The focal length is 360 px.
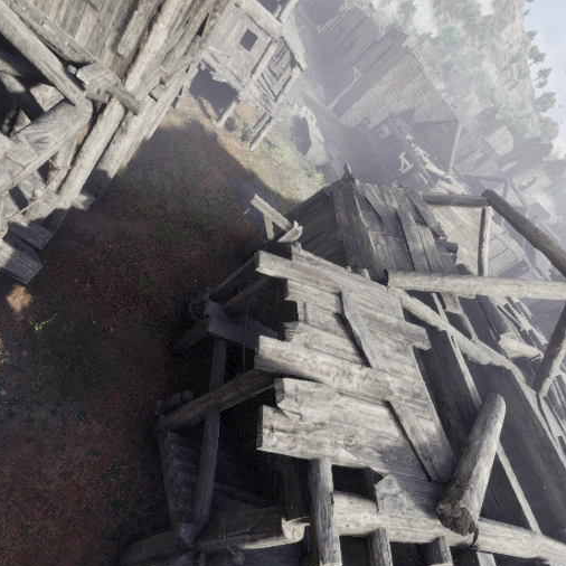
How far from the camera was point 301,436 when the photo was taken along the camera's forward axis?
4.75m

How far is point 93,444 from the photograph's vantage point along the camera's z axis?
25.2ft

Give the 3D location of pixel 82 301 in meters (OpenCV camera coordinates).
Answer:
(-5.24, 0.46, 9.07)

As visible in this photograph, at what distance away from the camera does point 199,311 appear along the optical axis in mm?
10894

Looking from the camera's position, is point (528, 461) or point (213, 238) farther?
point (213, 238)

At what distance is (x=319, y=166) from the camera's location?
26757 mm

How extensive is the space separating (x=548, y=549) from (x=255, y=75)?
21759 mm

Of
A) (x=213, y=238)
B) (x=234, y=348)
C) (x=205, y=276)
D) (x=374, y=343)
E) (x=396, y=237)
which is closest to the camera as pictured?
(x=374, y=343)

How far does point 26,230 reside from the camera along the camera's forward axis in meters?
7.17

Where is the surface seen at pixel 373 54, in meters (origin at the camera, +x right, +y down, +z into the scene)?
(10.69, -27.43, 41.62)

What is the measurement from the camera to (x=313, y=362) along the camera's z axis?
18.2 feet

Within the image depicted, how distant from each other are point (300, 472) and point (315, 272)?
3569mm

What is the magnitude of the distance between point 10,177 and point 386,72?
40.7 meters

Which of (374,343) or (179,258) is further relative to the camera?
(179,258)

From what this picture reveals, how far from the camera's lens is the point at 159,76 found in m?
7.71

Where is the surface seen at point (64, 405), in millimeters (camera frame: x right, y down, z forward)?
(-4699, 2600, 7608)

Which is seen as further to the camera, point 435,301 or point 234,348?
point 234,348

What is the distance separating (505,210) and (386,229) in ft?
15.8

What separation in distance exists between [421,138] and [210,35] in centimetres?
2586

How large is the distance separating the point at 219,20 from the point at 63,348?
36.7 feet

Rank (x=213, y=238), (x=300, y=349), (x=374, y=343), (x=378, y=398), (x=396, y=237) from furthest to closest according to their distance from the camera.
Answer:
(x=213, y=238)
(x=396, y=237)
(x=374, y=343)
(x=378, y=398)
(x=300, y=349)

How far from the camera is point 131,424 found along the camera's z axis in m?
8.41

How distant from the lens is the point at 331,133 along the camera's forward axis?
115 feet
